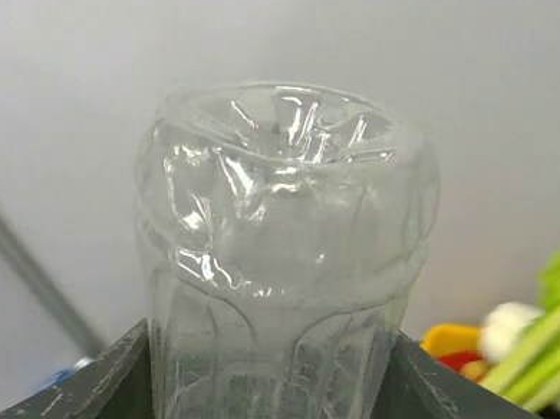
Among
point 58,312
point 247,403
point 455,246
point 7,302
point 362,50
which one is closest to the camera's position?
point 247,403

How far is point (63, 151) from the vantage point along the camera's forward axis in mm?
748

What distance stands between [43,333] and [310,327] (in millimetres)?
926

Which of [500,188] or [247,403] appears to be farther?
[500,188]

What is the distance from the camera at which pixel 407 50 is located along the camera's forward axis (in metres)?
0.528

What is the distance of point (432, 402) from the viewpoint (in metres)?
0.088

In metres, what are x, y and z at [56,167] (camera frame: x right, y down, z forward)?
(-0.304, -0.057, 0.769)

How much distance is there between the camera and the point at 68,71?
667 mm

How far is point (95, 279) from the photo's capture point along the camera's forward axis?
35.56 inches

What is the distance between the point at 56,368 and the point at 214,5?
68.3 centimetres

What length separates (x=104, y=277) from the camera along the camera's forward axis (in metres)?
0.893

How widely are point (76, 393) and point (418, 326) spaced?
684mm

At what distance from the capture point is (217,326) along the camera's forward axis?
4.60 inches

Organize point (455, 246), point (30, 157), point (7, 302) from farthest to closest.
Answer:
point (7, 302)
point (30, 157)
point (455, 246)

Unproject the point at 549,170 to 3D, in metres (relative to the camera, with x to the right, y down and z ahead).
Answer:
(0.260, -0.037, 0.548)

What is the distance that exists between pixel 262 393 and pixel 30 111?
0.700 metres

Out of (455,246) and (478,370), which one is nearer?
(478,370)

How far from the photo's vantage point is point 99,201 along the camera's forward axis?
78.4cm

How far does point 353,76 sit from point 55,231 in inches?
21.24

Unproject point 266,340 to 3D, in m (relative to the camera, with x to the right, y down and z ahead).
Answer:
(-0.003, 0.028, 0.116)

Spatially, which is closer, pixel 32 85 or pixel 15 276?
pixel 32 85

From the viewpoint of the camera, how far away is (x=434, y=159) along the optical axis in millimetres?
571

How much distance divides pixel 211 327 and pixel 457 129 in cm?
48.6
